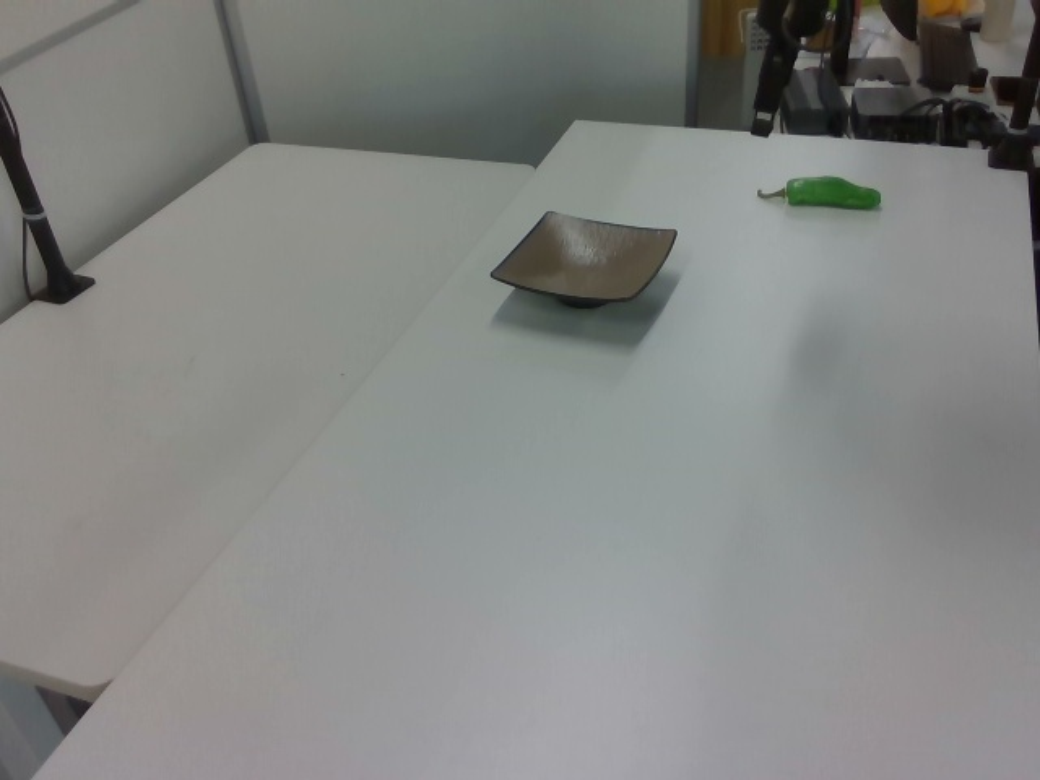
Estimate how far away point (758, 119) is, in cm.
114.3
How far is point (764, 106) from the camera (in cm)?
111.1
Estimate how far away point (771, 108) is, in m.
1.109
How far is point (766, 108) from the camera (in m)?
1.111
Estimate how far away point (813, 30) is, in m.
1.083
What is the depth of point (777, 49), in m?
1.099
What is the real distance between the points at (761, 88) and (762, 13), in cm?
8.0
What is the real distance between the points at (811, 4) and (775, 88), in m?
0.092
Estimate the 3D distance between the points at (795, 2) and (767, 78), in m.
0.081
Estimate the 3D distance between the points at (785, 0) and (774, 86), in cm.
8.9
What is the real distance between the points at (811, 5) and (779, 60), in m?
0.063
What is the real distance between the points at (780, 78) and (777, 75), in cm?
0.7
